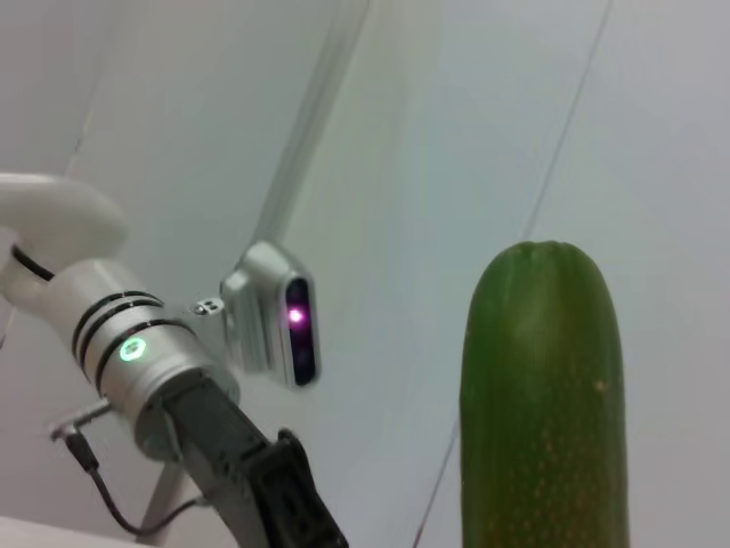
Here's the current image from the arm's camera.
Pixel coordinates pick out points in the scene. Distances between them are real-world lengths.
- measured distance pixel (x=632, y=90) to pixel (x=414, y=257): 29.0 cm
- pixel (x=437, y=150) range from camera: 80.5 cm
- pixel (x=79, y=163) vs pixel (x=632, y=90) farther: Pixel (x=79, y=163)
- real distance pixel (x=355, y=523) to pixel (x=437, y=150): 42.1 cm
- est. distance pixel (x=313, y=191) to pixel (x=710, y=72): 65.5 cm
